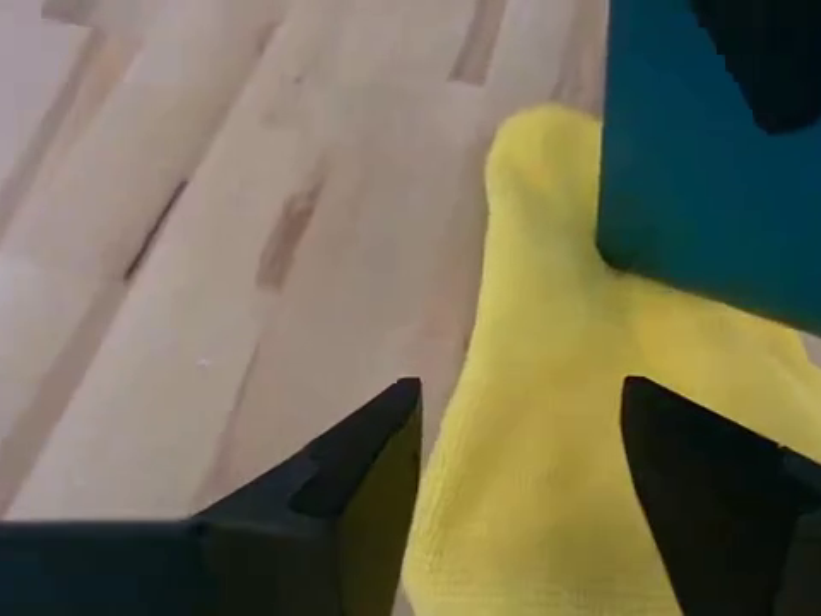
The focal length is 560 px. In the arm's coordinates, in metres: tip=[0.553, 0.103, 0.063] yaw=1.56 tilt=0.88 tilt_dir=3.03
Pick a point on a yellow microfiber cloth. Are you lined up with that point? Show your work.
Yellow microfiber cloth: pixel (531, 533)
Where the gripper would land if lowered straight down: (501, 460)
Gap right in the image: about 0.008 m
Gap up in the image: about -0.017 m
Image right, in the arm's axes = (cos(yaw), sin(yaw)) = (cos(1.56), sin(1.56)) = (0.011, 1.000)
Image up, in the arm's axes = (-sin(yaw), cos(yaw)) = (-1.000, 0.011)
Move = gap right * image right + gap up * image up = 0.008 * (0.011, 1.000) + (-0.017) * (-1.000, 0.011) = (0.017, 0.008) m
Goal = tip + move = (0.553, 0.103) + (0.017, 0.008) = (0.570, 0.111) m
Distance to move = sqrt(0.017^2 + 0.008^2) = 0.019 m
Lined up (within 0.02 m)? 0.019 < 0.02, so yes
